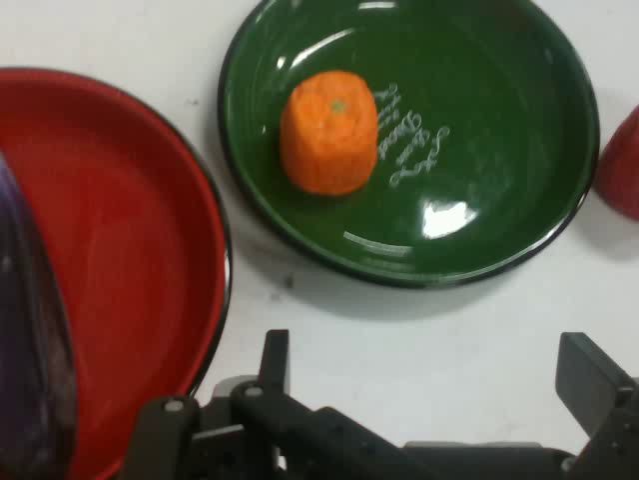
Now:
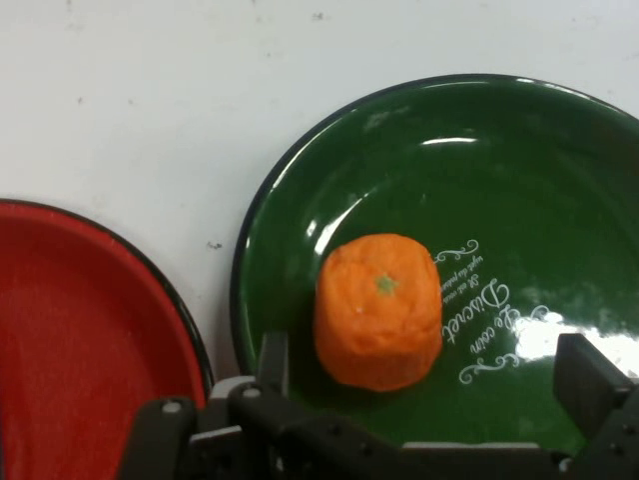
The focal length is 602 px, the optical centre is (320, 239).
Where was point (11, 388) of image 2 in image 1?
[46, 217]
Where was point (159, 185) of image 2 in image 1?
[137, 56]
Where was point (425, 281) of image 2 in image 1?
[365, 102]
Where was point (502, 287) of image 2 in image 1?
[416, 116]
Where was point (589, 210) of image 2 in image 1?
[474, 58]
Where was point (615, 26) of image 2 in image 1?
out of view
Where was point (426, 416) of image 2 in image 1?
[369, 208]
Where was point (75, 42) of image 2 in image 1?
out of view
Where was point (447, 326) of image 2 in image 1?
[380, 146]
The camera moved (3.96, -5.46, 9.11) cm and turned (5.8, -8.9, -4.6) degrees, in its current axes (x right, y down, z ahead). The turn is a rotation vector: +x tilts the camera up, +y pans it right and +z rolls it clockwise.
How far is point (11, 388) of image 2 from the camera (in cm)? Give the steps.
Match in image 1: (46, 217)
Lens distortion: small
With the camera's turn undone = (46, 217) rotated by (-5.8, 8.9, 4.6) degrees = (152, 260)
Shift in x = 152 - 11 = 141 px
Pixels from centre = 152 - 320 = -168 px
Depth = (focal length · move right - pixels from centre · move ahead) / shift = (602 · 3.96 - (-168) · 9.11) / 141 = (2383.92 - (-1530.48)) / 141 = 3914.4 / 141 = 27.8 cm
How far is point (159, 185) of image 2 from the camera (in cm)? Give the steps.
Match in image 1: (137, 56)
Lens distortion: small
With the camera's turn undone = (137, 56) rotated by (-5.8, 8.9, 4.6) degrees = (250, 116)
Shift in x = 250 - 159 = 91 px
Pixels from centre = 250 - 320 = -70 px
Depth = (focal length · move right - pixels from centre · move ahead) / shift = (602 · 3.96 - (-70) · 9.11) / 91 = (2383.92 - (-637.7)) / 91 = 3021.62 / 91 = 33.2 cm
